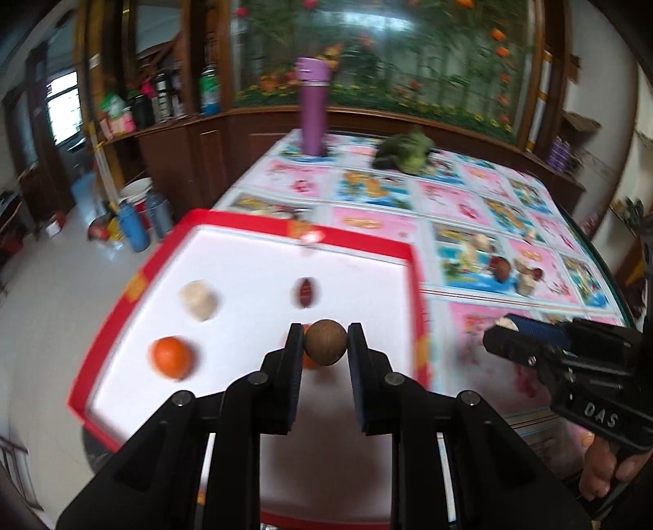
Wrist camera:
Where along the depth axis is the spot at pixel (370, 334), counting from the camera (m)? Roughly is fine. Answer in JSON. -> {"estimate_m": 0.20}
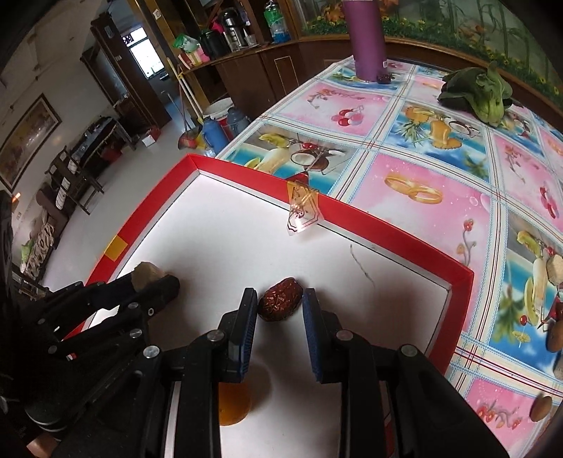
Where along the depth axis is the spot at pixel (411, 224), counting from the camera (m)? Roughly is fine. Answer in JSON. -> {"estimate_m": 0.14}
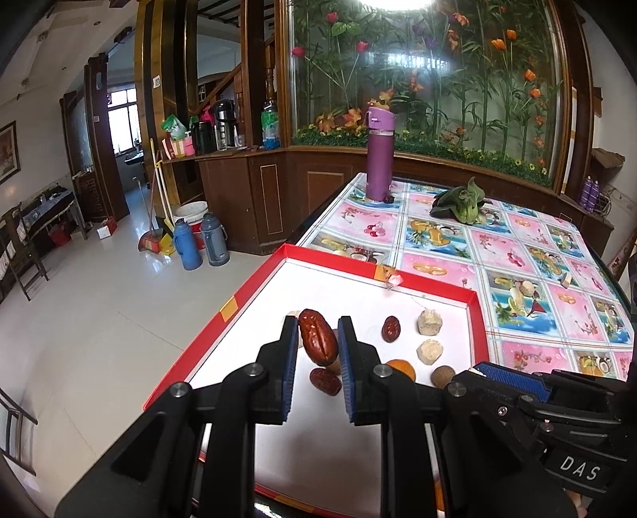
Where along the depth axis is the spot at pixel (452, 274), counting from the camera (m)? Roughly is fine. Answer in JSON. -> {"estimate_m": 0.32}
